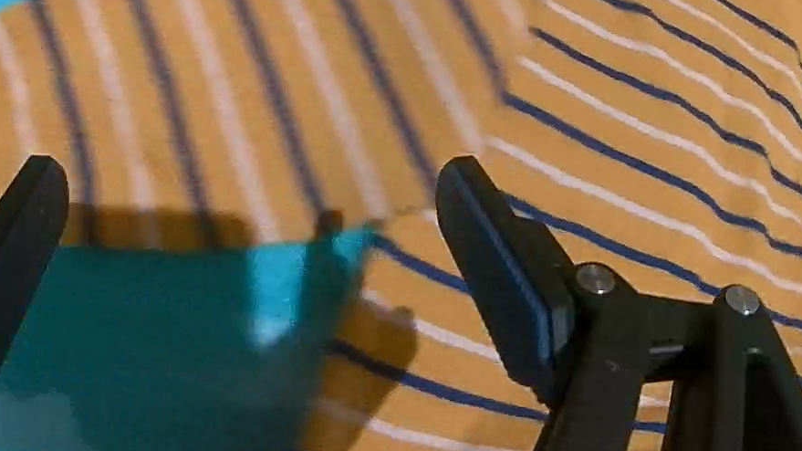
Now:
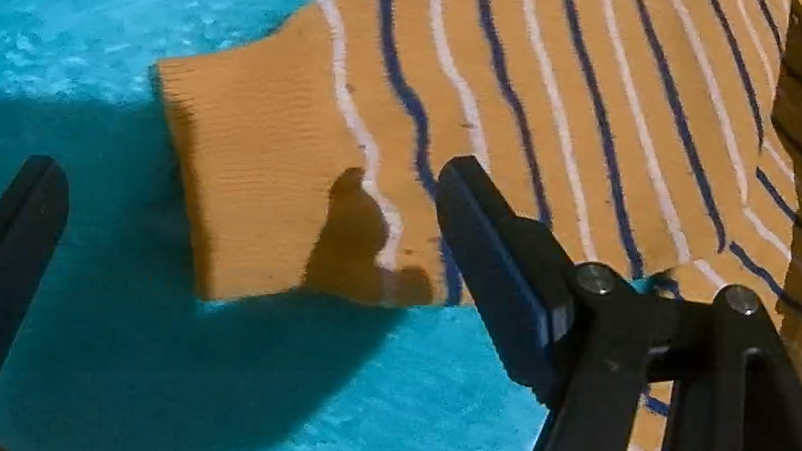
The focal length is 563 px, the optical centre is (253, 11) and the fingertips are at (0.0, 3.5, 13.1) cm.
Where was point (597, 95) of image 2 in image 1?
[269, 59]
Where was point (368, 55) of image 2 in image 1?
[34, 55]
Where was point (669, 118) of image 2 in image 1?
[362, 69]
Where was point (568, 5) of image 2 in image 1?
out of view
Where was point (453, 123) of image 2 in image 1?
[99, 98]
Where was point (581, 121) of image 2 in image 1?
[247, 85]
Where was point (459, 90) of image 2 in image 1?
[105, 72]
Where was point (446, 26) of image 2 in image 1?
[98, 22]
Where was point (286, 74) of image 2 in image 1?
out of view
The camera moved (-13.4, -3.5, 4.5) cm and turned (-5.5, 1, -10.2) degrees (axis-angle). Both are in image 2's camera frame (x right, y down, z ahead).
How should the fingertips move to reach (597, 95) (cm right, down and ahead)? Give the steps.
Match in image 1: (269, 59)
Lens distortion: too large to triangulate
Depth by eye ≈ 18.5 cm
Right of the camera ≈ 13.2 cm
Down from the camera ≈ 3.2 cm
Offset = (right, down, depth) − fingertips = (13.2, 3.2, 18.5) − (0.0, 3.5, 13.1) = (13.2, -0.3, 5.4) cm
Would closing now pinch that exact spot? no
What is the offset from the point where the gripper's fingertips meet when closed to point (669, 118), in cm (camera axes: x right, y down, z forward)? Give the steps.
Match in image 1: (362, 69)
Lens distortion: too large to triangulate
Depth by eye ≈ 18.2 cm
Right of the camera ≈ 17.1 cm
Down from the camera ≈ 4.4 cm
Offset = (right, down, depth) − fingertips = (17.1, 4.4, 18.2) − (0.0, 3.5, 13.1) = (17.1, 0.9, 5.1) cm
Would closing now pinch that exact spot? no
